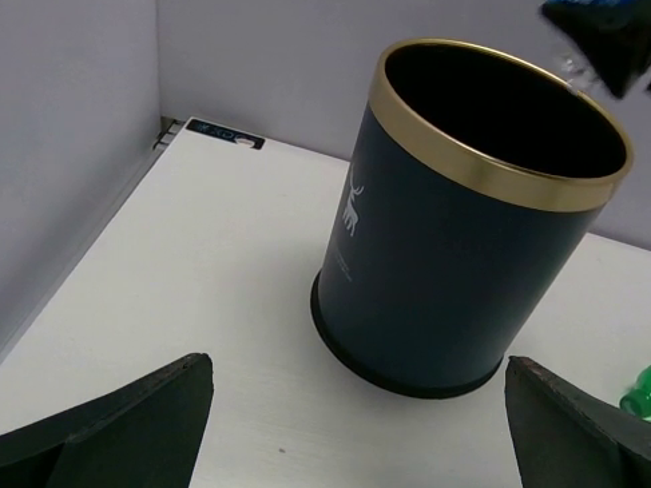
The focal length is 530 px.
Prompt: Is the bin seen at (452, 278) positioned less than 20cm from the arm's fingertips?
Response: no

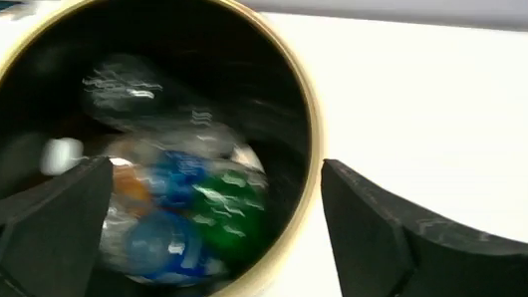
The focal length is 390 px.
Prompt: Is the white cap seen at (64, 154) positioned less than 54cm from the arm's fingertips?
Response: yes

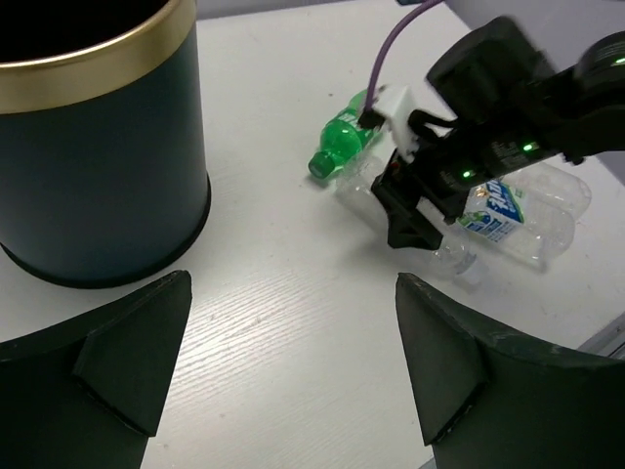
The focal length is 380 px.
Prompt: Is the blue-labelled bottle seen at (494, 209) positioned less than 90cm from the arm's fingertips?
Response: yes

